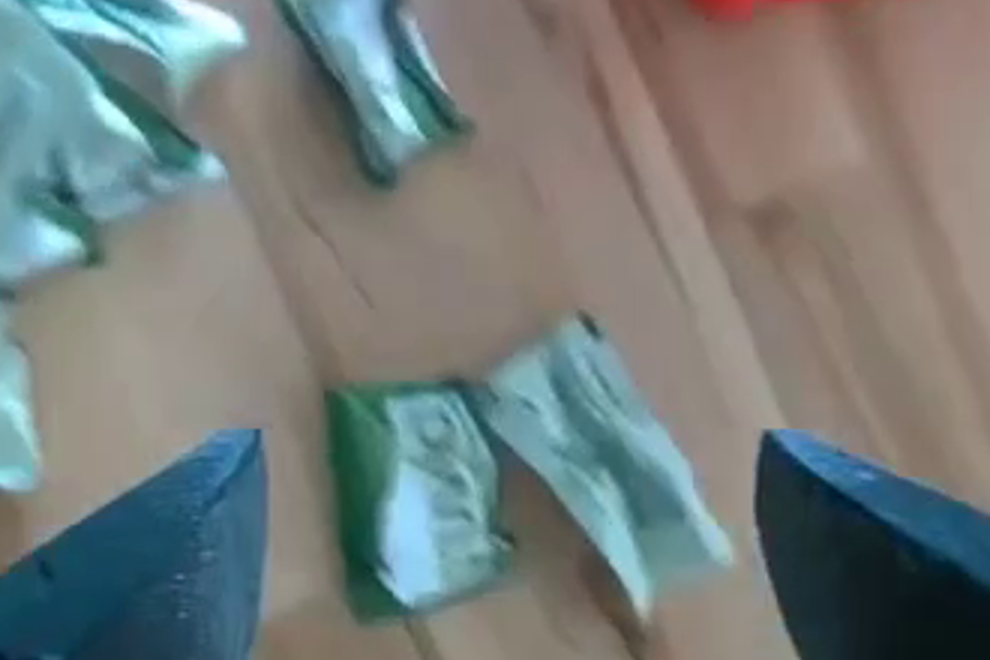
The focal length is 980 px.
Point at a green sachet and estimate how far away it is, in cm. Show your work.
Position in the image: (412, 463)
Edges: (399, 384), (436, 606)
Span in the image = √((436 − 399)² + (606 − 384)²) = 225 px
Physical span ≈ 4.8 cm
Depth = focal length × physical span / span in the image = 980 × 4.8 / 225 = 20.9 cm
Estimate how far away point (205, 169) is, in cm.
21.2
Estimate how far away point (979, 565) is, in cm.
7.3
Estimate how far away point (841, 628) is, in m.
0.088
